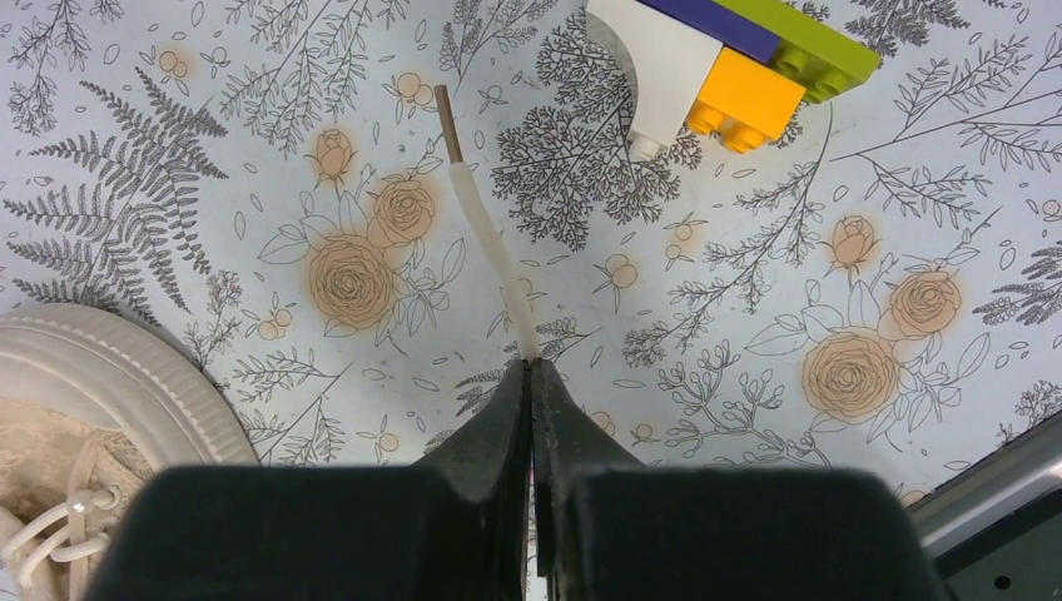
how wide would u say the yellow block is
[centimeters] 3.2
For the ribbed sole and the yellow block, whose distance to the camera is larger? ribbed sole
